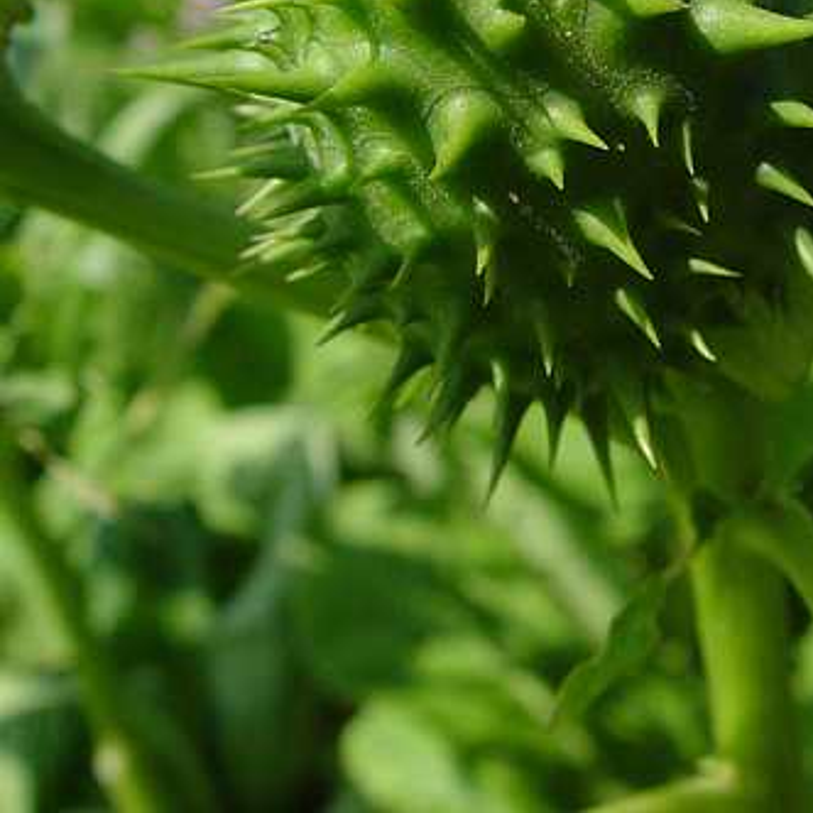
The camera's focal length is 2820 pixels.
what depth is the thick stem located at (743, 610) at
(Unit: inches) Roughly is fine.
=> 7 inches
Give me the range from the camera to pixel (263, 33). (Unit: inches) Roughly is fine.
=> 6 inches
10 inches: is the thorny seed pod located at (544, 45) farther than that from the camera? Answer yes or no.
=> no
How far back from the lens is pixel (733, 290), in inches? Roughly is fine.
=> 6 inches
